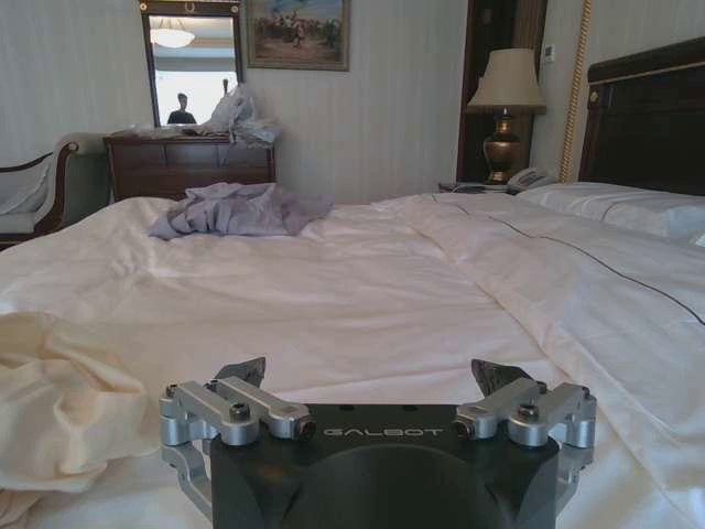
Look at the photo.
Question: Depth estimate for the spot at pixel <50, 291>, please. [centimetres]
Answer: 74.1

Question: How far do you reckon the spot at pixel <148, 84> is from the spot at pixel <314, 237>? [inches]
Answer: 112.9

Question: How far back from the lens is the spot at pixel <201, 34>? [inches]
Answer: 127.3

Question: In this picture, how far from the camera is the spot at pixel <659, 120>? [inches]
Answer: 64.3

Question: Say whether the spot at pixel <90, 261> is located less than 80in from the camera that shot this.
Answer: Yes.

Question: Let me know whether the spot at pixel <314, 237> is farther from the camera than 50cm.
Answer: Yes.

